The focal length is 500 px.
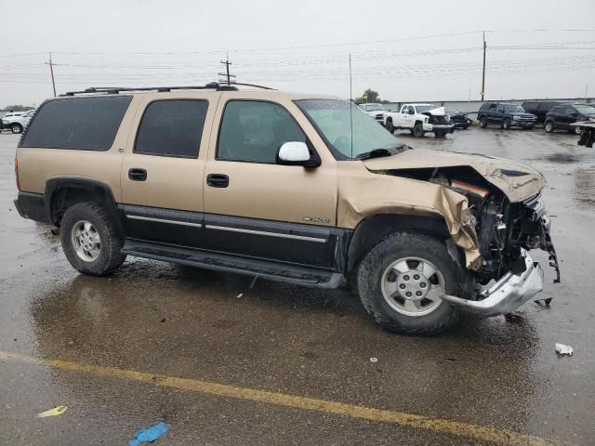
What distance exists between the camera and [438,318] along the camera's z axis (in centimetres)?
384

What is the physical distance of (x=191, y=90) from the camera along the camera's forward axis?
4840mm

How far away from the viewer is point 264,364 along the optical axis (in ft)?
11.7

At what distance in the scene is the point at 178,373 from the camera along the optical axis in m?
3.45

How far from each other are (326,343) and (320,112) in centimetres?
198

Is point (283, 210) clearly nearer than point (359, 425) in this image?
No

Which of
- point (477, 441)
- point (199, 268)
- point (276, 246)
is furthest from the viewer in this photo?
point (199, 268)

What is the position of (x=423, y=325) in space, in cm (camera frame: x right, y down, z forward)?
(97, 79, 388)

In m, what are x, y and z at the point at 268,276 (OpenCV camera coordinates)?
(-0.25, 0.45, 4.24)

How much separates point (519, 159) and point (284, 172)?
1472 centimetres

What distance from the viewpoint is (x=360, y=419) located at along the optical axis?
292cm

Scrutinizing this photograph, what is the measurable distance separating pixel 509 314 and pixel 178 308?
2940 millimetres

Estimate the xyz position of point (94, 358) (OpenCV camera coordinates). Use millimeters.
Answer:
(-1486, 989, 3680)

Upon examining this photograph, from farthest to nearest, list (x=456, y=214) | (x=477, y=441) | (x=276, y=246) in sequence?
(x=276, y=246), (x=456, y=214), (x=477, y=441)

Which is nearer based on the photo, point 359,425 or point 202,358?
point 359,425

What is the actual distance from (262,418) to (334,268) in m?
1.52

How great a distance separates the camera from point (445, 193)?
3.64 meters

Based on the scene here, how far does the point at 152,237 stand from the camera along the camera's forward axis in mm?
4965

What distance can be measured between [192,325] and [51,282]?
2.06m

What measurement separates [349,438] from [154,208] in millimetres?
2945

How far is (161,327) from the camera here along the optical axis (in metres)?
4.18

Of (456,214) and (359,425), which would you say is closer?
(359,425)

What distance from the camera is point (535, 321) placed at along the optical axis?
13.9ft
